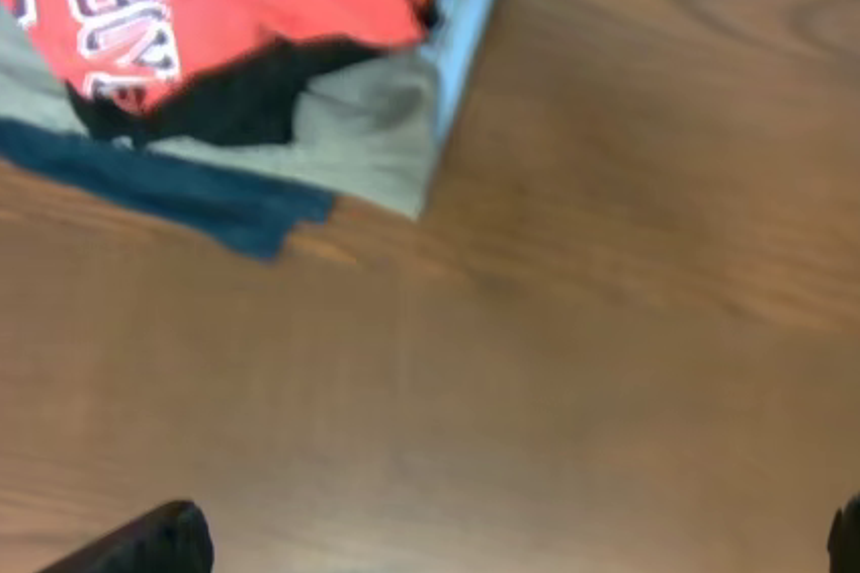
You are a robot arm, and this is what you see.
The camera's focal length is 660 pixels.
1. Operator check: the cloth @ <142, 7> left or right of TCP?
Left.
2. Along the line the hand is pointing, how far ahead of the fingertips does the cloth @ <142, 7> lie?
0.300 m.
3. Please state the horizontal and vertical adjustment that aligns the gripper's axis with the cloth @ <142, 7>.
0.199 m to the left, then 0.060 m up.
